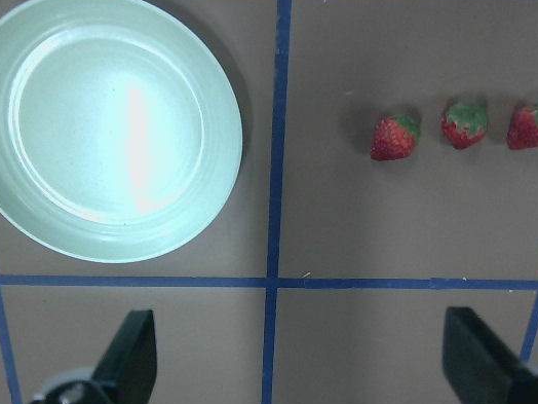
| the red strawberry at column 397, row 132 measured width (millimeters) | 32 |
| the red strawberry at column 397, row 132 camera depth (millimeters) | 341 |
